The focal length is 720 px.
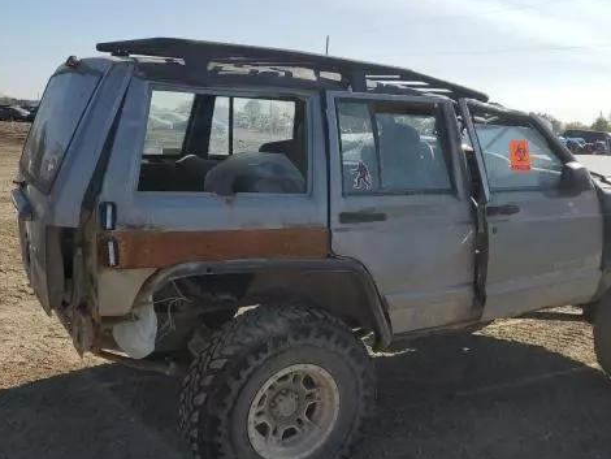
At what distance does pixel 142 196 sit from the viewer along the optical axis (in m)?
3.17

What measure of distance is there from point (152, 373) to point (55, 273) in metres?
1.70

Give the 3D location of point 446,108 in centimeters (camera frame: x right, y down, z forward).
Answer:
(79, -68, 401)

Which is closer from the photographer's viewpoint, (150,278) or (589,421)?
(150,278)

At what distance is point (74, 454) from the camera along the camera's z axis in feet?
12.4

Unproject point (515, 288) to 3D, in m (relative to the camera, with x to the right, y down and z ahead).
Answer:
(1.25, 0.35, 4.22)

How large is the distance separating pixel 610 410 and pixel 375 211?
7.37 ft

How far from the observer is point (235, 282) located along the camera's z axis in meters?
3.58

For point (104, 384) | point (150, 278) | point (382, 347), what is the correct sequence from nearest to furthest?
point (150, 278) → point (382, 347) → point (104, 384)

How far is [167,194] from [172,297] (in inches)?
20.5

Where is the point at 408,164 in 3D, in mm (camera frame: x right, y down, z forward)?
(560, -352, 3875)

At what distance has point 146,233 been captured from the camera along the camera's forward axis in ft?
10.2

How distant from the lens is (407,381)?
4.96 metres

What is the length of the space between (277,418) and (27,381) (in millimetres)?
2082

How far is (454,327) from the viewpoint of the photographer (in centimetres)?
406

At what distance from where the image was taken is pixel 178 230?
3181 millimetres

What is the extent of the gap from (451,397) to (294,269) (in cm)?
190

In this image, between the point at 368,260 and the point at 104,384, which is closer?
the point at 368,260

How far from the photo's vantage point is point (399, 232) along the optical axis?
3.71 m

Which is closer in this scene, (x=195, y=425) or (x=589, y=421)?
(x=195, y=425)

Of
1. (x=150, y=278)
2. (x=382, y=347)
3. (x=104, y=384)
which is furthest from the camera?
(x=104, y=384)

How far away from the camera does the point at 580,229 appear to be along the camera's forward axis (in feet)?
14.8

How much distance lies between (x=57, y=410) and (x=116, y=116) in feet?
6.68
